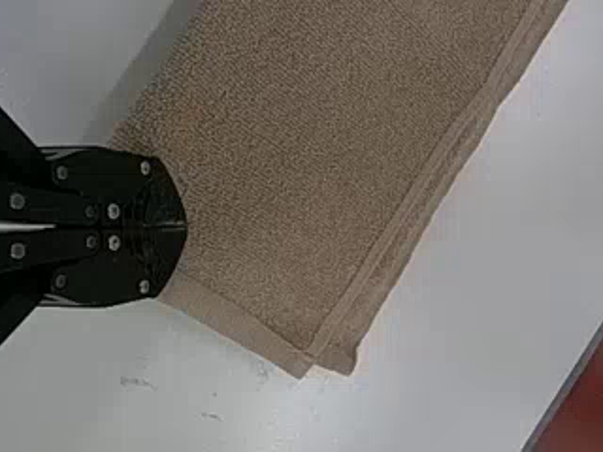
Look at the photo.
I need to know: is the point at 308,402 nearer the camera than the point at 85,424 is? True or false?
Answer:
false
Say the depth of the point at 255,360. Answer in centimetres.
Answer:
23.9 cm
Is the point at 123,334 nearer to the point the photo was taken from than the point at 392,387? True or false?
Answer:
true
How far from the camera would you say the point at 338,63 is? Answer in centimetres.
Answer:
20.5 cm
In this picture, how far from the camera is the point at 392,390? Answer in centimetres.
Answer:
27.9 cm
